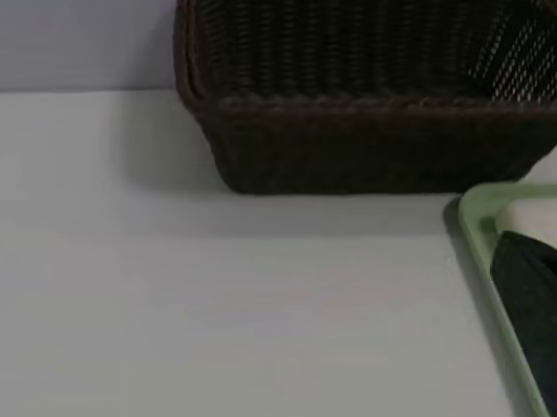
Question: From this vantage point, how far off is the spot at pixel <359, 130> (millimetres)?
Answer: 469 mm.

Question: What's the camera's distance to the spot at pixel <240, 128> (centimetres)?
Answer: 45.8 cm.

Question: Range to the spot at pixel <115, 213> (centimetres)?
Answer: 51.0 cm.

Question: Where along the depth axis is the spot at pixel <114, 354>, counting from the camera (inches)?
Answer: 16.2 in.

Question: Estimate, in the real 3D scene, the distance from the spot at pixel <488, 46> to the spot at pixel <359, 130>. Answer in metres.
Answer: 0.219 m.

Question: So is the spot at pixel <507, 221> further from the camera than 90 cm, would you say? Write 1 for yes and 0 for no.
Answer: 0

